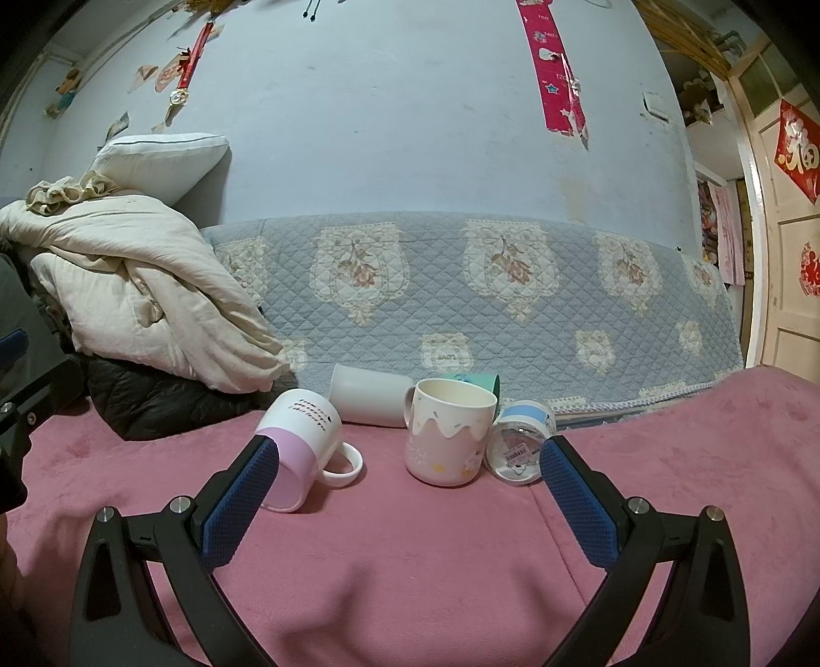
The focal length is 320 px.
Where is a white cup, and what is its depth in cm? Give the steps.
Pixel: (365, 397)
Edge pixels: (364, 423), (374, 371)
Apparent span = √((374 - 364)² + (423 - 371)²) = 53 px
Physical span ≈ 7.2 cm
Distance = focal length · physical span / apparent span = 320 · 7.2 / 53 = 43.5 cm
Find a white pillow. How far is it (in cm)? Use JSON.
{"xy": [180, 170], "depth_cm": 49.5}
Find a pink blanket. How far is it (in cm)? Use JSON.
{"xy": [391, 570], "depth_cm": 18.1}
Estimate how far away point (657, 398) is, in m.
0.472
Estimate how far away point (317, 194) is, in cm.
64.9
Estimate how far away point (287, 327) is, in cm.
57.2
